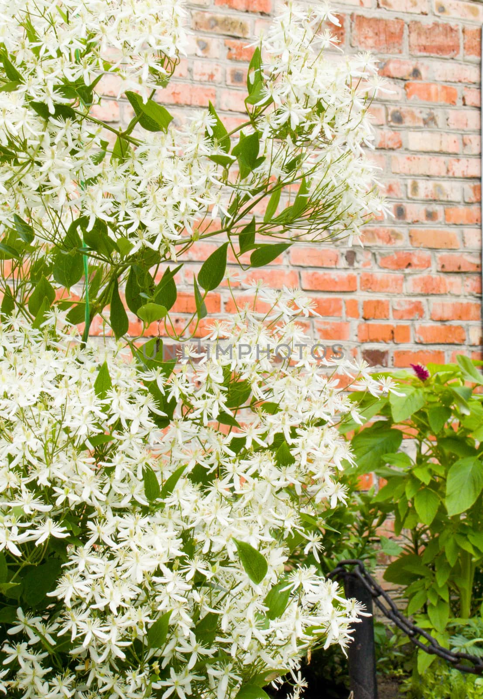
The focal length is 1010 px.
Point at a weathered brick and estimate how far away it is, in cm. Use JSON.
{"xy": [220, 24], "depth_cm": 366.0}
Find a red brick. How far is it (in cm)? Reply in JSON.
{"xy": [186, 94], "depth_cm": 362.4}
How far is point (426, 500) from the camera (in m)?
3.02
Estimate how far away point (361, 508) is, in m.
3.46
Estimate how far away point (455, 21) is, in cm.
400.6
